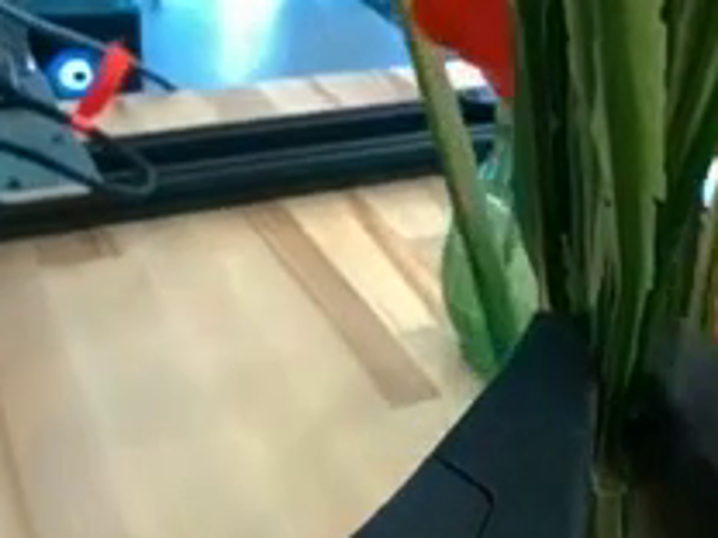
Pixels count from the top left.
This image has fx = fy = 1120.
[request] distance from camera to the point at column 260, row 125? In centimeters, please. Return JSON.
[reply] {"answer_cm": 69.3}
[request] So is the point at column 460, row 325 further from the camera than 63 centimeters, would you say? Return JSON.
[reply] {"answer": false}
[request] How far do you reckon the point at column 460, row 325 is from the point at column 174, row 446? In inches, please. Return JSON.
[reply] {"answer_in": 5.1}
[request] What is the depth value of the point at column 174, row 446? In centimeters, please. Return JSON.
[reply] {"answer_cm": 45.0}
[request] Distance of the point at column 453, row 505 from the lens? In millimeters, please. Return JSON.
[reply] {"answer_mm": 70}
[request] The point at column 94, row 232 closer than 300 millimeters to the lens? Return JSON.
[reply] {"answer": false}
